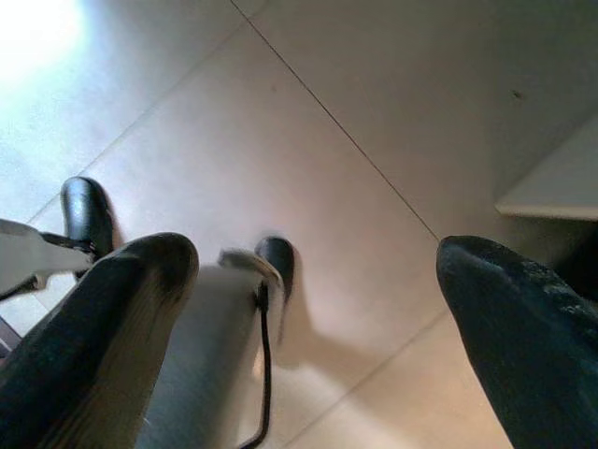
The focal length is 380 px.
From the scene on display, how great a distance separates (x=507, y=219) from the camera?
60.8 cm

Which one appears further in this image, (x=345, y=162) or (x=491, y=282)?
(x=345, y=162)

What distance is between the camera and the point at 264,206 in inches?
24.39

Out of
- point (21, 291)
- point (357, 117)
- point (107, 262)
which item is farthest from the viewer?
point (357, 117)

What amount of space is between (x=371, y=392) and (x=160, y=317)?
0.64 meters

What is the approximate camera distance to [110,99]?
2.034 feet

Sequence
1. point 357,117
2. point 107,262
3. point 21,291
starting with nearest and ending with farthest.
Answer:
1. point 107,262
2. point 21,291
3. point 357,117

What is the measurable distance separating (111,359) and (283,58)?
61.1 cm

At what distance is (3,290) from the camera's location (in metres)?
0.41

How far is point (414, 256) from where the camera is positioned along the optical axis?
61.8cm

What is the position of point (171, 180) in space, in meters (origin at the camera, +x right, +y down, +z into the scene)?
(-0.209, -0.066, 0.619)

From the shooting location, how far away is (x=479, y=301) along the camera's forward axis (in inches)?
3.12

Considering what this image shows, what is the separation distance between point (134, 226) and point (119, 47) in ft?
0.96

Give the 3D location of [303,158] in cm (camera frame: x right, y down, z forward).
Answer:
(0.7, -10.0, 61.3)

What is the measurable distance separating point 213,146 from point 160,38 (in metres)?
0.19

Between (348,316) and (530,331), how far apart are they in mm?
585

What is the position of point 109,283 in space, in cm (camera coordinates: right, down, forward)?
(-3.4, 1.1, 6.7)

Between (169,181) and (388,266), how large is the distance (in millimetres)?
385

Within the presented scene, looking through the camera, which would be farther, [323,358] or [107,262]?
[323,358]

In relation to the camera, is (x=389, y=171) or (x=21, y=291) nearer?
(x=21, y=291)

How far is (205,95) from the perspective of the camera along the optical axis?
0.61 m

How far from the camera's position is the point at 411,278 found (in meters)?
0.62

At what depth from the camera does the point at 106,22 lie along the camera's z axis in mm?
610
